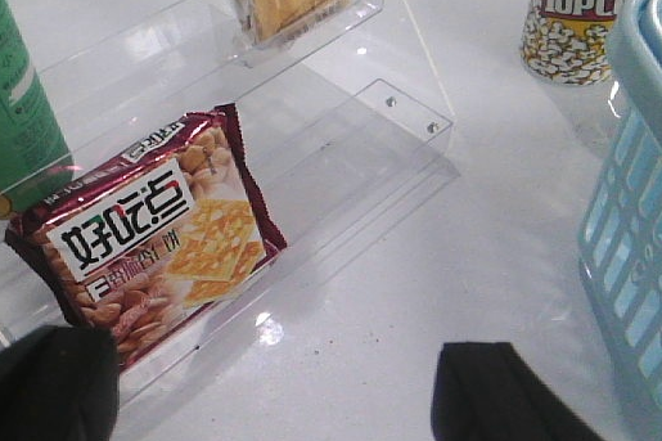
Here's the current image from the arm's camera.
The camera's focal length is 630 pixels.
> With x increasing rightward, is the step dx from the image centre to the dark red-brown snack wrapper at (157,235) positive?
No.
> Where should a robot be, left or right of the dark red-brown snack wrapper, to push it away from the side edge of the picture it's nearest?
Left.
